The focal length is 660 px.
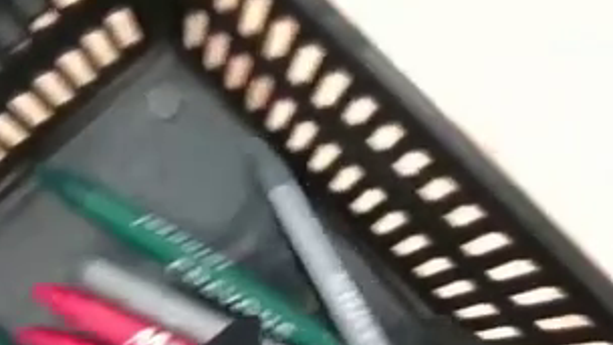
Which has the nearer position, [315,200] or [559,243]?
[559,243]

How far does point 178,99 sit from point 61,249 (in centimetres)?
4.5

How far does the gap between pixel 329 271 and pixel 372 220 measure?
0.015m

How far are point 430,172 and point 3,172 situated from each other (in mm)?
97

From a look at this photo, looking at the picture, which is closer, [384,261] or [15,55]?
[15,55]

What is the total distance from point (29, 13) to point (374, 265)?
3.68 inches

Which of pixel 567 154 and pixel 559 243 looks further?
pixel 567 154

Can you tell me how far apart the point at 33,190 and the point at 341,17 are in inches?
3.31

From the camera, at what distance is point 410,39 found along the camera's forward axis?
0.172 metres

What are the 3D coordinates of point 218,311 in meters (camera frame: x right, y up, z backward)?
(-0.020, -0.032, -0.149)

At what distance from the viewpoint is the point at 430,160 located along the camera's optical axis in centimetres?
12.0

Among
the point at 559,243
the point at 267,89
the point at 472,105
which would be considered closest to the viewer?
the point at 559,243

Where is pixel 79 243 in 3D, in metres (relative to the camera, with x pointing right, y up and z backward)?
(-0.053, -0.016, -0.150)

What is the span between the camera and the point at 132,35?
15.5 cm

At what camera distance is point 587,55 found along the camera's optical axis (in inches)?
7.00

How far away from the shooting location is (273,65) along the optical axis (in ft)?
0.451

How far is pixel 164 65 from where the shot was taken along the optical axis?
6.37 inches

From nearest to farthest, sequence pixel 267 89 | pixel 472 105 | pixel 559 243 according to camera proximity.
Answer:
pixel 559 243
pixel 267 89
pixel 472 105

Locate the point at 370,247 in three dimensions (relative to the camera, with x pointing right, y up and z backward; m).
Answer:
(0.015, -0.018, -0.158)

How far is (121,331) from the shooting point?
0.142 meters

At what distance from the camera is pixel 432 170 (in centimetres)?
12.3

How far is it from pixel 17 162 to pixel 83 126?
0.017 metres

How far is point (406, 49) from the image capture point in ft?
0.563
